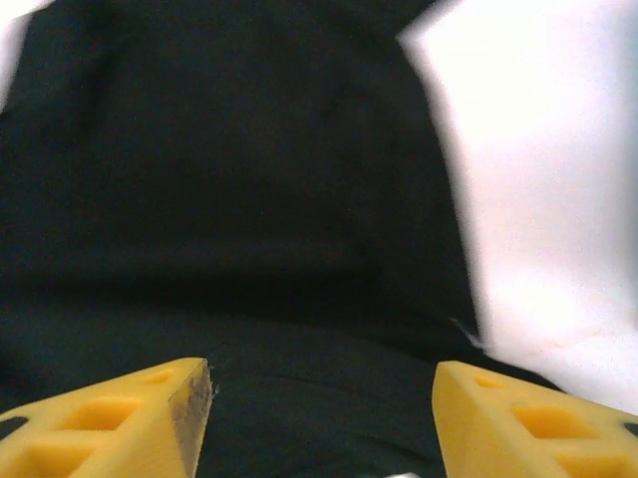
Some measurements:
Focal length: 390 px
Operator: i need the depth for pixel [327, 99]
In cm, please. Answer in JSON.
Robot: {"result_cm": 34.8}
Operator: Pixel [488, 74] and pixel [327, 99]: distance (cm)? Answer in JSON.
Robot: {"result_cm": 14.1}
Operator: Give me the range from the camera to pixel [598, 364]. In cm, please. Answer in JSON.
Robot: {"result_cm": 24.9}
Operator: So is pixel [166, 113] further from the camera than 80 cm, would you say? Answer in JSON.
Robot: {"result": false}
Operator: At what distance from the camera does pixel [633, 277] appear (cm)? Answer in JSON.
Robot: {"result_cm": 26.2}
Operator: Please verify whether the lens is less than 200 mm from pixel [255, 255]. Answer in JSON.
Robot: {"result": false}
